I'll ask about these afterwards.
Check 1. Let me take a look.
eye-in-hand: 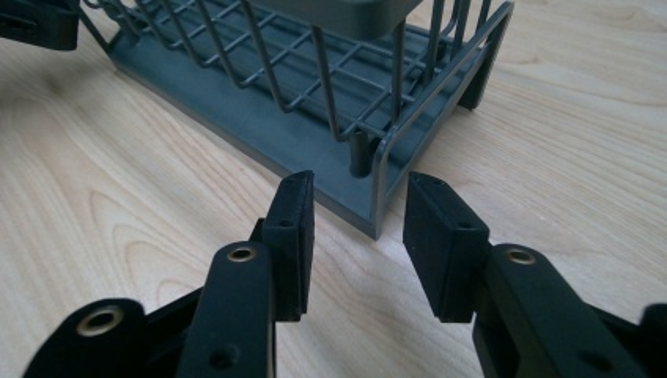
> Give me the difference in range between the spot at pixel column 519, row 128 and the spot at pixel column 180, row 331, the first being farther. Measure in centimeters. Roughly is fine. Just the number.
11
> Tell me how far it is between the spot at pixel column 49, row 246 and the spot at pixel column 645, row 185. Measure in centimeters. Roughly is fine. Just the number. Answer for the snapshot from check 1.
28
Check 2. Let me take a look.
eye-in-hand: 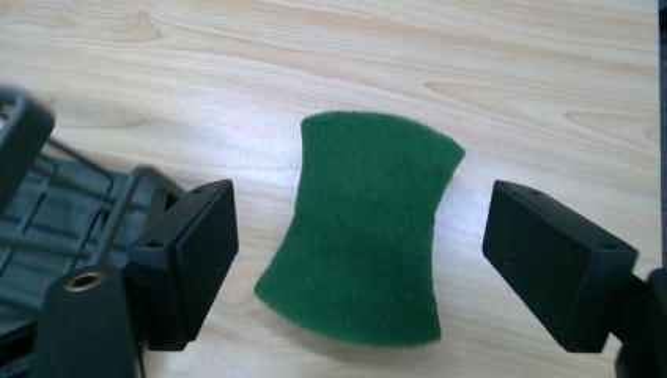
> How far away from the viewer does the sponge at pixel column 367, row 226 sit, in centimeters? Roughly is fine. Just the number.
14
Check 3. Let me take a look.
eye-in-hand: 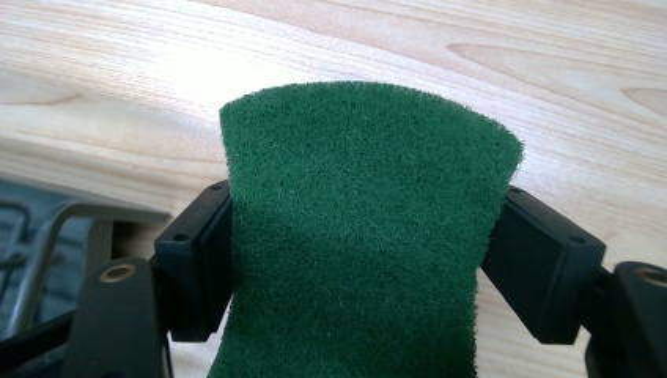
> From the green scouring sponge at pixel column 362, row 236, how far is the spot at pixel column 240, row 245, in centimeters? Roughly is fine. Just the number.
3
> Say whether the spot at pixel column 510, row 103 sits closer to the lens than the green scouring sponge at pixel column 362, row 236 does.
No
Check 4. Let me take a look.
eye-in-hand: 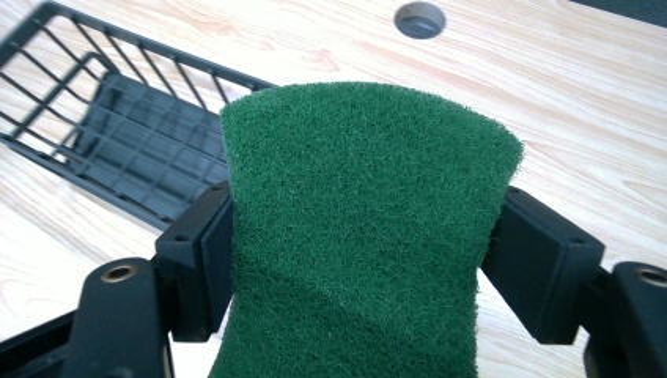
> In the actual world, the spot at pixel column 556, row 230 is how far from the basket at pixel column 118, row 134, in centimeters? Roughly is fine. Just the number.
30
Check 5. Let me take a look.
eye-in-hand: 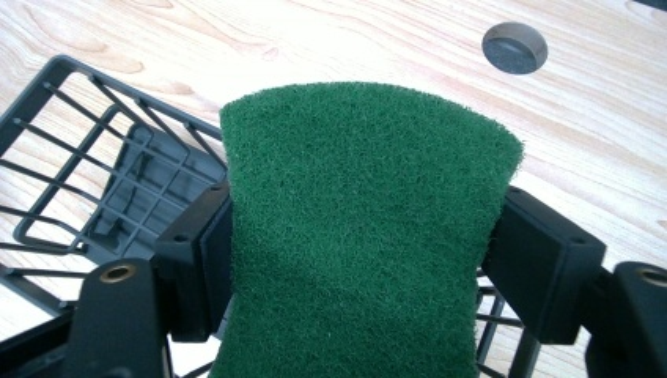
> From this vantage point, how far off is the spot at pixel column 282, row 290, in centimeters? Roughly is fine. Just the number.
7
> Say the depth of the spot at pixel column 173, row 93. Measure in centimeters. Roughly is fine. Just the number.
27
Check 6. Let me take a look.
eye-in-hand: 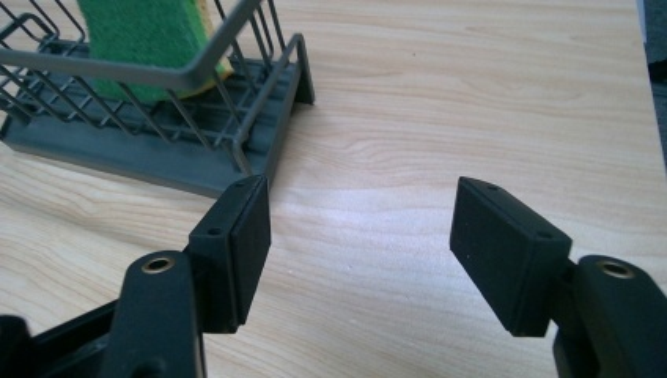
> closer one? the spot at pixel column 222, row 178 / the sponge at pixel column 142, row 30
sponge at pixel column 142, row 30
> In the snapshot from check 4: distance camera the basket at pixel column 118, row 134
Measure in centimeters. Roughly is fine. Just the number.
27
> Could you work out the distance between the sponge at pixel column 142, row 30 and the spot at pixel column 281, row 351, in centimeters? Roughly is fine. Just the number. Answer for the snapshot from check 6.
18
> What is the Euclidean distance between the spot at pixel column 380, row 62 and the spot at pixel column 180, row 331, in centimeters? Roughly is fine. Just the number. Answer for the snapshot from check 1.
16
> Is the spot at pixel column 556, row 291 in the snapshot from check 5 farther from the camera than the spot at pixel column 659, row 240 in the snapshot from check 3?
No
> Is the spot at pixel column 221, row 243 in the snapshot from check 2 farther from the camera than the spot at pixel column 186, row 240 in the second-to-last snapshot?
Yes
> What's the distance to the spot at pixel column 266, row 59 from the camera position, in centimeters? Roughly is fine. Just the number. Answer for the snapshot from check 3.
15
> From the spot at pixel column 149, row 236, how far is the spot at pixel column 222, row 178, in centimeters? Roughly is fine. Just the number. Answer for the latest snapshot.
6
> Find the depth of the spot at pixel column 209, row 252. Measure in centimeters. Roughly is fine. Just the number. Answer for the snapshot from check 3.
7
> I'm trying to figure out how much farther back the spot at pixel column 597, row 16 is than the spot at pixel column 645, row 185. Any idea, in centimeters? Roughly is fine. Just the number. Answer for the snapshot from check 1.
6
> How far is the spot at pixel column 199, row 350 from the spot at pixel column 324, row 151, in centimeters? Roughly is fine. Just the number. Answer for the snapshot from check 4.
22
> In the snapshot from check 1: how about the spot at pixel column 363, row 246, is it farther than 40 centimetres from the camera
No
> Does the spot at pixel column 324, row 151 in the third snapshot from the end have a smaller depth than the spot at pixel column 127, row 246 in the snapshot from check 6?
Yes
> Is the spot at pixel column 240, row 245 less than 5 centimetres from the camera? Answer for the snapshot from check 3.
No
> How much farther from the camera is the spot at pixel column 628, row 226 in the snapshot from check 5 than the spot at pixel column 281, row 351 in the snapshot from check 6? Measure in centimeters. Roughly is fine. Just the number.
5
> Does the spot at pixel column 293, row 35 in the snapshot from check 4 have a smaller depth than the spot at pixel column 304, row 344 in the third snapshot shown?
No
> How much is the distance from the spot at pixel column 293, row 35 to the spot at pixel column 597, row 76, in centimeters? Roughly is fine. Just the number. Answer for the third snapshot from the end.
28
